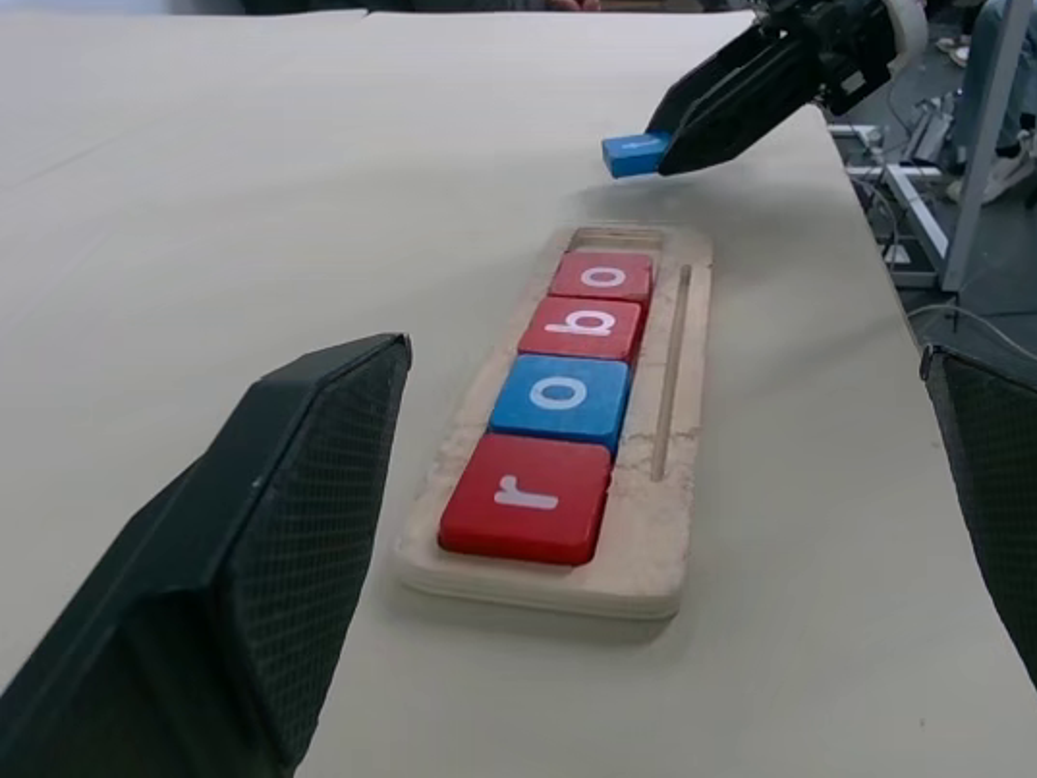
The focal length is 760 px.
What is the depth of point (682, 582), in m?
0.142
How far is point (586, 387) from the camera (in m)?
0.184
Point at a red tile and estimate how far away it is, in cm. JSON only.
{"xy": [526, 502], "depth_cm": 15.2}
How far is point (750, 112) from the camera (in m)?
0.294
